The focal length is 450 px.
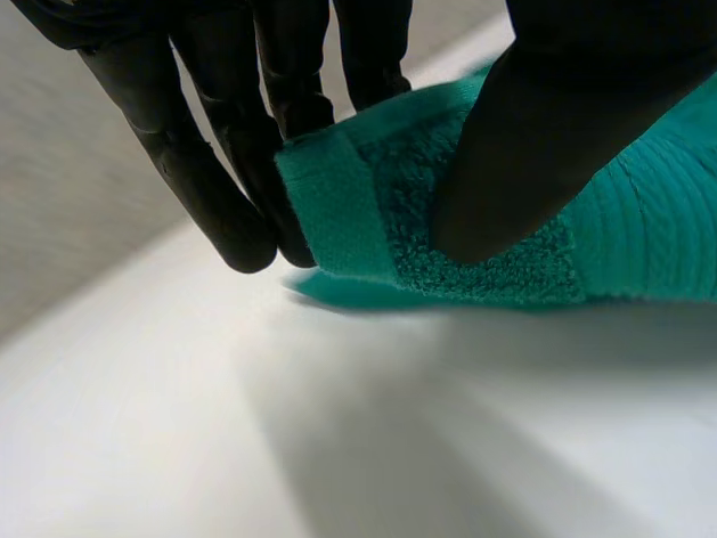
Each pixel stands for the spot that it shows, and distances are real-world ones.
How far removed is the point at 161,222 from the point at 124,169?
0.262ft

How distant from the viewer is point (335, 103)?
0.670 m

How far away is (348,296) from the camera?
11.54 inches

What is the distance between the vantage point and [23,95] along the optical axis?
47.7 cm

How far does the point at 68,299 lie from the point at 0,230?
0.106 metres

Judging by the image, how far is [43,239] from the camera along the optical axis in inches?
21.09

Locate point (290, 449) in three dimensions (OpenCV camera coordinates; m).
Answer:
(-0.034, 0.091, 0.223)

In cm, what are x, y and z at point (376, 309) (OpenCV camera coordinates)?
(1.1, 2.5, 27.4)

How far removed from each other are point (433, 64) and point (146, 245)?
20.32 inches

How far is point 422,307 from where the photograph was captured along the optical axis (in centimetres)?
26.0

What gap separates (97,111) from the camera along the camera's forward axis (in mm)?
517

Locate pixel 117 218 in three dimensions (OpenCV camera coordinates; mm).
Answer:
(-307, -65, 566)

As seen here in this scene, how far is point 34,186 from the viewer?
0.512 m

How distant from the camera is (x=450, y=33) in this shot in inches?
28.78

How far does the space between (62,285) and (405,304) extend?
49.4 cm

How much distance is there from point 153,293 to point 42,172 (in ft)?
0.712

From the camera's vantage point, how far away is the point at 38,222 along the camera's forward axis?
0.526 m
